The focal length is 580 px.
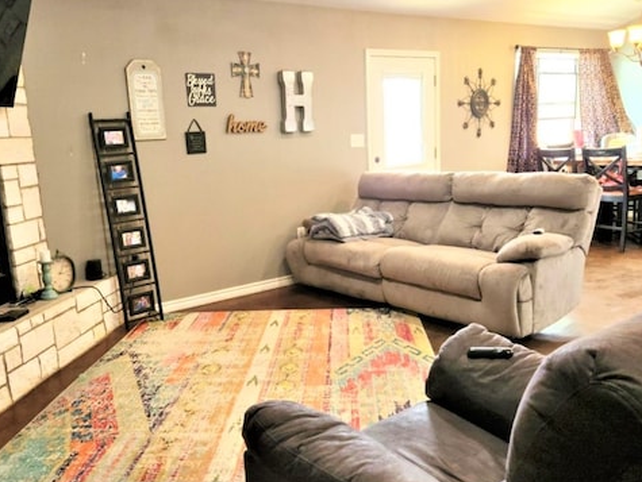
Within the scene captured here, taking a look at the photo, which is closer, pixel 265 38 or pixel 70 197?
pixel 70 197

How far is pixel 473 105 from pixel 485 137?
0.39 m

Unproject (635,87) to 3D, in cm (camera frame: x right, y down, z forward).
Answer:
(387, -189, 727)

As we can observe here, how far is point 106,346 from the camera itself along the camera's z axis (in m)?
3.61

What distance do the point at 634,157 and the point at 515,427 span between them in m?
5.77

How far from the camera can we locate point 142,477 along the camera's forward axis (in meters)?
2.11

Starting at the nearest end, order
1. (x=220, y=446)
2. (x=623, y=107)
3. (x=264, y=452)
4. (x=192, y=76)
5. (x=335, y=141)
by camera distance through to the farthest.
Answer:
(x=264, y=452)
(x=220, y=446)
(x=192, y=76)
(x=335, y=141)
(x=623, y=107)

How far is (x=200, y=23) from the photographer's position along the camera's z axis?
4.30 m

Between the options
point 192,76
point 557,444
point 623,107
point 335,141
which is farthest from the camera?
point 623,107

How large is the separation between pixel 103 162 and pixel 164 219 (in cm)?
62

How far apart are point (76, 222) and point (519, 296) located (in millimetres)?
2877

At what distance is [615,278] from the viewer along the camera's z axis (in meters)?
4.58

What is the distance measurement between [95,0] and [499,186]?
2.97m

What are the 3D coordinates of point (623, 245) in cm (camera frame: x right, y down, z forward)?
(283, 4, 547)

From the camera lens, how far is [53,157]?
377cm

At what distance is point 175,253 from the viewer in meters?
4.35

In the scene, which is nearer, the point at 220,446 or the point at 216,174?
the point at 220,446

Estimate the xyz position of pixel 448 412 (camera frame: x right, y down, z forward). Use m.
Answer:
(0.36, 0.49, 1.65)

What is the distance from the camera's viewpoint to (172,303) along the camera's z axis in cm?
436

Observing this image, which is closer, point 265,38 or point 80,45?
point 80,45

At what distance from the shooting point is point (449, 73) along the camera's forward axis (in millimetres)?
5912

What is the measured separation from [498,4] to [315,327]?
391 centimetres

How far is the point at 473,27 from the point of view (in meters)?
6.08
